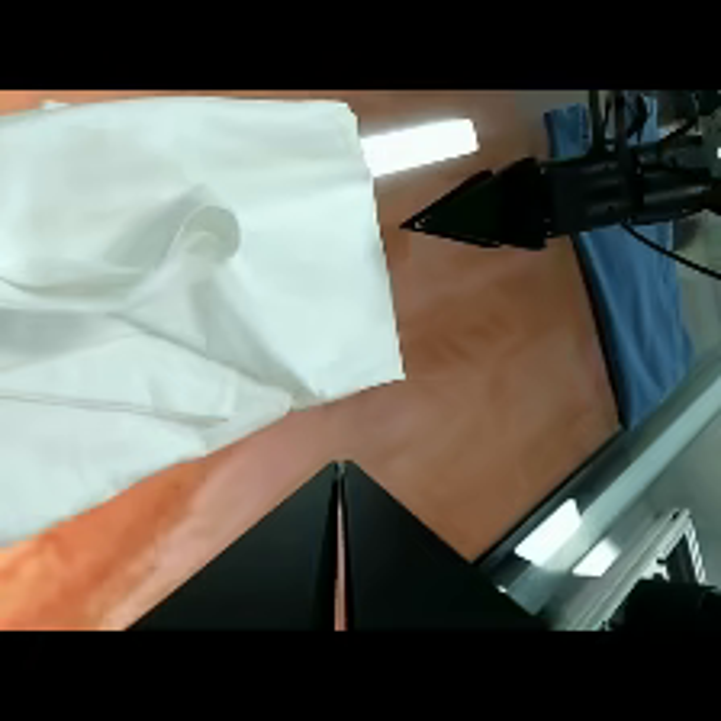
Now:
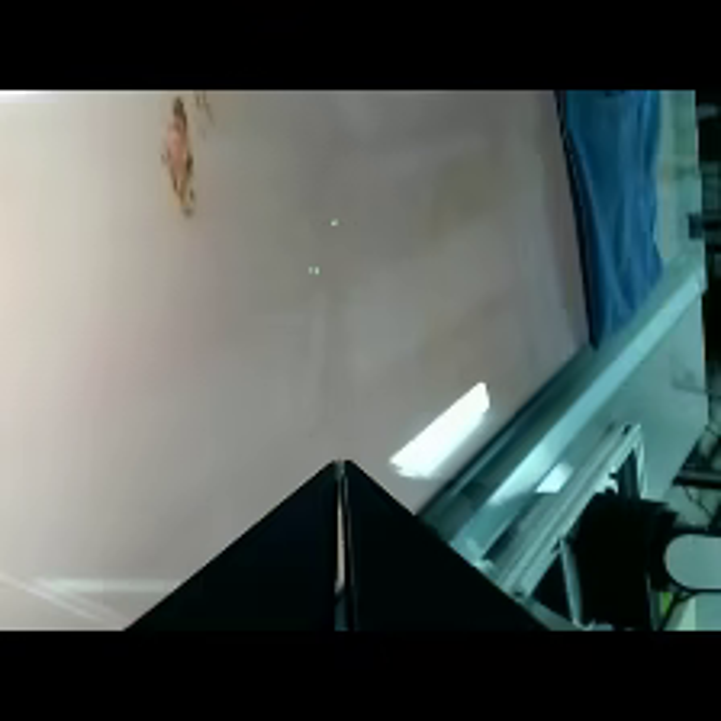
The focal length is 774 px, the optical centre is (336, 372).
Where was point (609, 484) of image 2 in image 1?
[658, 570]
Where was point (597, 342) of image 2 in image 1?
[626, 421]
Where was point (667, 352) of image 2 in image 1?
[718, 435]
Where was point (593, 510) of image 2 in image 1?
[638, 594]
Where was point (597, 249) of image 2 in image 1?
[614, 332]
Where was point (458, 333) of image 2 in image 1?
[474, 412]
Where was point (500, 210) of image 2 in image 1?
[508, 299]
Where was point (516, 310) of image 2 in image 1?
[536, 391]
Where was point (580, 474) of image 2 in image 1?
[628, 559]
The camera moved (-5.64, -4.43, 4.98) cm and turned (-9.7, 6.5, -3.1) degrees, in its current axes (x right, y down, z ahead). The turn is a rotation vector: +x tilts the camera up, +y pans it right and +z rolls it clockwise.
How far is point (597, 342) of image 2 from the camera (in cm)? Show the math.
Same point in image 1: (626, 421)
Lens distortion: small
Without the rotation = (626, 421) rotated by (9.7, -6.5, 3.1) degrees = (530, 303)
Disparity in x = 530 - 597 = -67 px
Pixels from centre = 530 - 336 = 194 px
Depth = (focal length * move right - pixels from centre * move ahead) / disparity = (774 * (-5.64) - 194 * 4.98) / (-67) = (-4365.36 - 966.12) / (-67) = -5331.48 / (-67) = 79.6 cm
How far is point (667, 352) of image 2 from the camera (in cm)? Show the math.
Same point in image 1: (718, 435)
Lens distortion: small
Without the rotation = (718, 435) rotated by (9.7, -6.5, 3.1) degrees = (613, 321)
Disparity in x = 613 - 667 = -54 px
Pixels from centre = 613 - 336 = 277 px
Depth = (focal length * move right - pixels from centre * move ahead) / disparity = (774 * (-5.64) - 277 * 4.98) / (-54) = (-4365.36 - 1379.46) / (-54) = -5744.82 / (-54) = 106.4 cm
